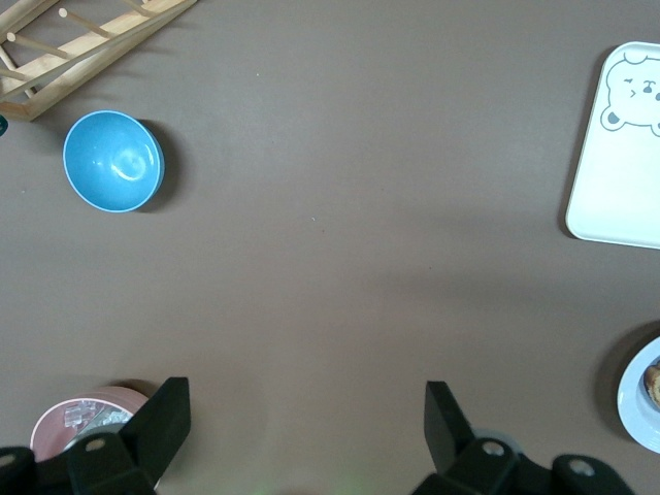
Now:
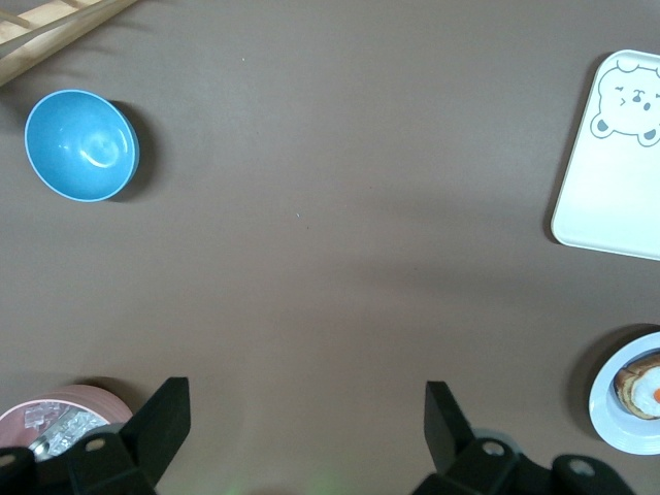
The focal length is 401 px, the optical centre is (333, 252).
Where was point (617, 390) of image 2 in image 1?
[647, 388]
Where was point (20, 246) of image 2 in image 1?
[59, 257]
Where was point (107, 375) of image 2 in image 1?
[140, 378]
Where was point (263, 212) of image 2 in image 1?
[280, 217]
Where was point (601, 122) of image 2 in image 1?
[612, 114]
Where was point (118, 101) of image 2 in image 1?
[144, 119]
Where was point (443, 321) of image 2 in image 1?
[461, 319]
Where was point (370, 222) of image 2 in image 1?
[384, 223]
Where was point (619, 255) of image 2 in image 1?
[639, 248]
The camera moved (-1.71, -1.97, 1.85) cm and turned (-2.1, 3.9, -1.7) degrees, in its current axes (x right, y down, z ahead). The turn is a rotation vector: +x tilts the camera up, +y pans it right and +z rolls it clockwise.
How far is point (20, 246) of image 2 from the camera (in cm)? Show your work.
Same point in image 1: (59, 257)
Lens distortion: small
Corrected for the turn = (59, 257) rotated by (2.1, -3.9, 1.7) degrees = (17, 233)
Shift in y = 233 - 246 = -13 px
Pixels from centre = 233 - 252 = -19 px
Depth = (focal length * move down - pixels from centre * move ahead) / shift = (401 * (-1.97) - (-19) * 1.85) / (-13) = (-789.97 - (-35.15)) / (-13) = -754.82 / (-13) = 58.1 cm
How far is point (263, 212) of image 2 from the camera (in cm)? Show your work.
Same point in image 1: (280, 217)
Lens distortion: small
Corrected for the turn = (280, 217) rotated by (2.1, -3.9, 1.7) degrees = (253, 200)
Shift in y = 200 - 212 = -12 px
Pixels from centre = 200 - 252 = -52 px
Depth = (focal length * move down - pixels from centre * move ahead) / shift = (401 * (-1.97) - (-52) * 1.85) / (-12) = (-789.97 - (-96.2)) / (-12) = -693.77 / (-12) = 57.8 cm
